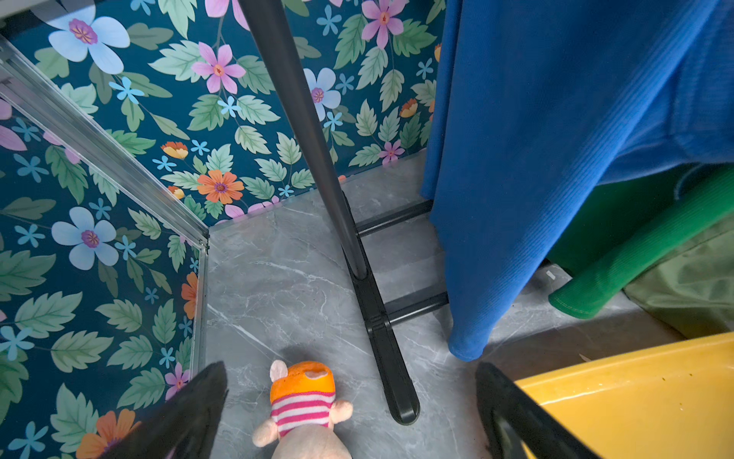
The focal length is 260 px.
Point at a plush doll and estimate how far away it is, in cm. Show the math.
Position in the image: (307, 412)
Edge pixels: (271, 409), (352, 411)
Size in pixels = √((352 − 271)² + (411 − 409)²) = 81 px
True size ≈ 9.7 cm
Depth = focal length × true size / size in pixels = 260 × 9.7 / 81 = 31.1 cm
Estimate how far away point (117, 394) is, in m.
0.347
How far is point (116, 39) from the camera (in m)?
0.322
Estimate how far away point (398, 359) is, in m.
0.349
